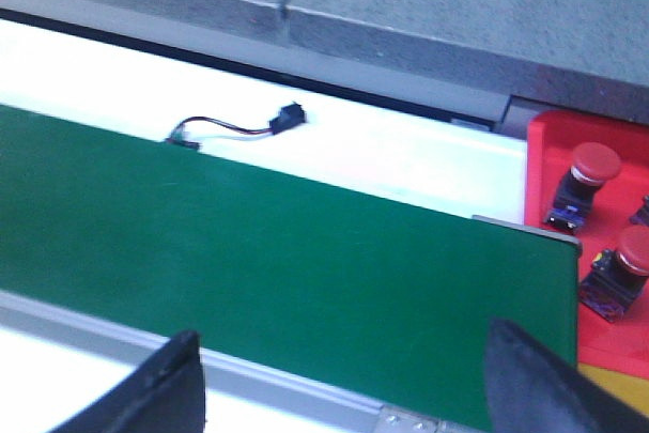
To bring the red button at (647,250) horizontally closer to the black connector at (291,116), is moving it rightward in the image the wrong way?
yes
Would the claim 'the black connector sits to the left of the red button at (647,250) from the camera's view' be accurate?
yes
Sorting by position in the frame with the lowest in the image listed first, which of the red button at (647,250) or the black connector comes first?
the red button
